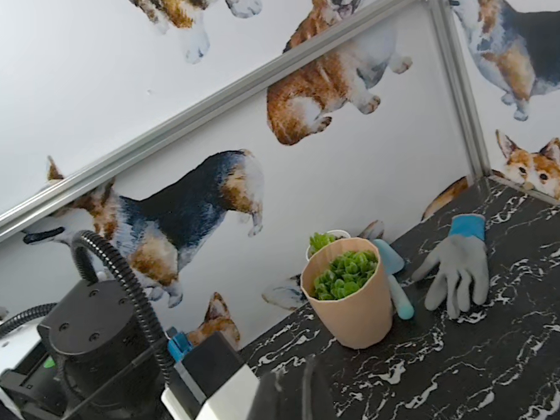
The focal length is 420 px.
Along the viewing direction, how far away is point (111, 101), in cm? 66.1 centimeters
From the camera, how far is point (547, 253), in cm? 68.9 centimeters
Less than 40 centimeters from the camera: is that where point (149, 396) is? yep
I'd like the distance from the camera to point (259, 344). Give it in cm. 83.6 centimeters
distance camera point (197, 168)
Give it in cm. 74.8 centimeters
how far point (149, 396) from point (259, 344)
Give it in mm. 561 millimeters
